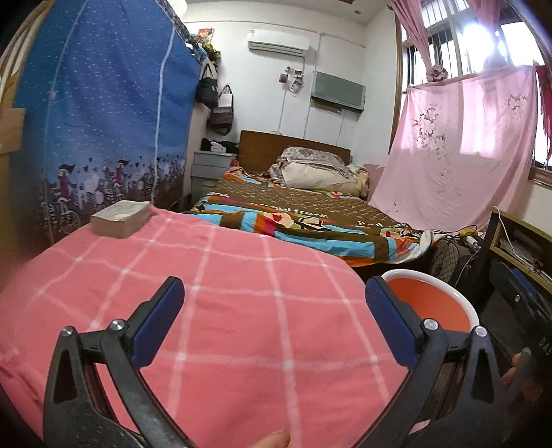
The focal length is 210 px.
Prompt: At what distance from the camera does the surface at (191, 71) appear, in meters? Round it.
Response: 1.33m

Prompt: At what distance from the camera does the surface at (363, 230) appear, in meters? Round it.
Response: 0.98m

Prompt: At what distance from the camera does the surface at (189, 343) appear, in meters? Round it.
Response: 0.17m

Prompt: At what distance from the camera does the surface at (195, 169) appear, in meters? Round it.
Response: 2.06m

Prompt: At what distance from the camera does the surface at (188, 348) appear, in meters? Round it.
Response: 0.16m

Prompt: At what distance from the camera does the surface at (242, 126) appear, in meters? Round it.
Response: 2.43m

